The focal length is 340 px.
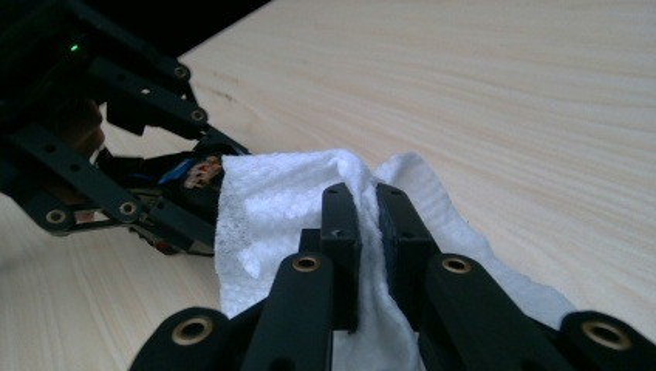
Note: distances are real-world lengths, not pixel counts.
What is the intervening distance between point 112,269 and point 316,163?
0.179 m

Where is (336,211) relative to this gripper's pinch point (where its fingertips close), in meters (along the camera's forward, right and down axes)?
(-0.025, -0.006, 0.000)

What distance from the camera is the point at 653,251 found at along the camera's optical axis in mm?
137

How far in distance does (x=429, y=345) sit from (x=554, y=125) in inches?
7.19

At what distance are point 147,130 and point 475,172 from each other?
311 mm

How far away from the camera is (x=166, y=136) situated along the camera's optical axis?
32.2cm

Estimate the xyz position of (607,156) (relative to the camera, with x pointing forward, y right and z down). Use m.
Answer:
(0.172, 0.144, -0.015)

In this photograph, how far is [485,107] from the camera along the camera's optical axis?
0.733 ft

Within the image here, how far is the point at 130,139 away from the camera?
13.37 inches

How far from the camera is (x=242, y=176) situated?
12.2 centimetres

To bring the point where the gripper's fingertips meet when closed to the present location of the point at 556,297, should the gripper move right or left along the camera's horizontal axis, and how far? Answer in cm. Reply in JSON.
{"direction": "right", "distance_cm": 5.9}

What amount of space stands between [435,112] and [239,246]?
0.174 meters

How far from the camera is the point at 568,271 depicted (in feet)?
0.462

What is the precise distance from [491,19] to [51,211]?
34.3 cm

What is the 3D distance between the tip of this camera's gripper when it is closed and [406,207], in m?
0.026

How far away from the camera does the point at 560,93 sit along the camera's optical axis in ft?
0.695

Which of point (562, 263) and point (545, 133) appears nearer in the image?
point (562, 263)

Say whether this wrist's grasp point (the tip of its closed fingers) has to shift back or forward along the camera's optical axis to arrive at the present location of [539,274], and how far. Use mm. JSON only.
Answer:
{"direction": "forward", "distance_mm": 31}

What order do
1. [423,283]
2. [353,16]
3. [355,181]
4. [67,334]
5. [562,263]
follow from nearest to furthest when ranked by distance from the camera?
[423,283]
[355,181]
[562,263]
[67,334]
[353,16]

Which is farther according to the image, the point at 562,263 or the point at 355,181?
the point at 562,263

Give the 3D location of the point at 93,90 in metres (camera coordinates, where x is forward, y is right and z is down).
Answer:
(0.142, -0.100, -0.040)

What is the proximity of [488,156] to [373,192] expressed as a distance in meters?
0.116

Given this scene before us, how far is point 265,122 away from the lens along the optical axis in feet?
0.950

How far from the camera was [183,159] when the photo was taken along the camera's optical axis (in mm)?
158

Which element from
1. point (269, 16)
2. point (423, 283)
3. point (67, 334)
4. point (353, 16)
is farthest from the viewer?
point (269, 16)

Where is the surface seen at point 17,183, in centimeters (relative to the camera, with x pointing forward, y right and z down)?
(11.7, -10.8, -0.1)

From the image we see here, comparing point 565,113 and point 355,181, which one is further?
point 565,113
